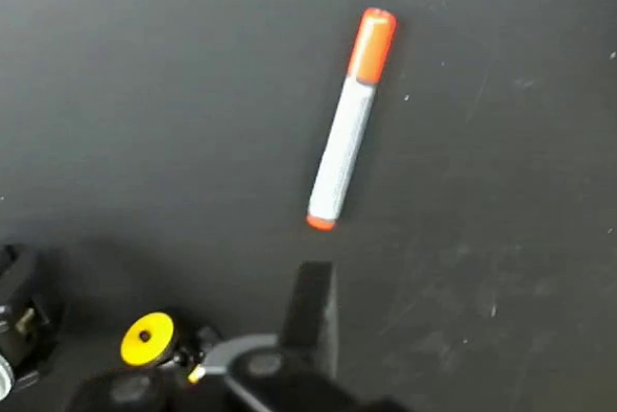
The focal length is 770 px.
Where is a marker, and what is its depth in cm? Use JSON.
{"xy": [349, 118], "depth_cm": 42.3}
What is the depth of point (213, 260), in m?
0.468
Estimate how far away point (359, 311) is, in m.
0.494
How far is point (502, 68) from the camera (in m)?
0.436
